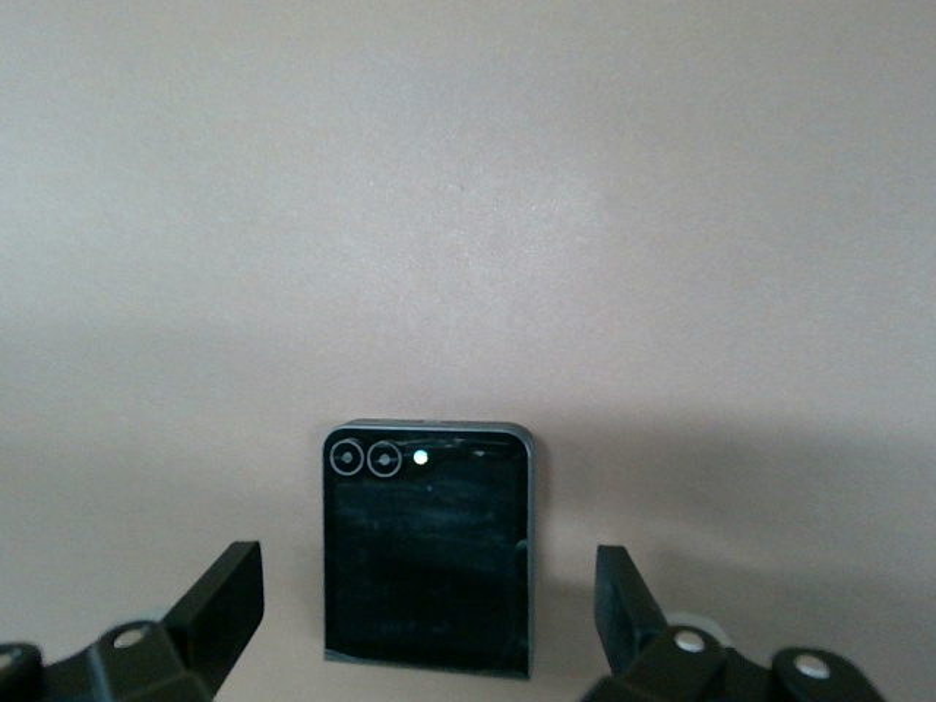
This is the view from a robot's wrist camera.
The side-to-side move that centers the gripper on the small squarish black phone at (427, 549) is 0.3 cm to the left.
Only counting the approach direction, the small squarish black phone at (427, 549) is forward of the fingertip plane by 2.2 cm.
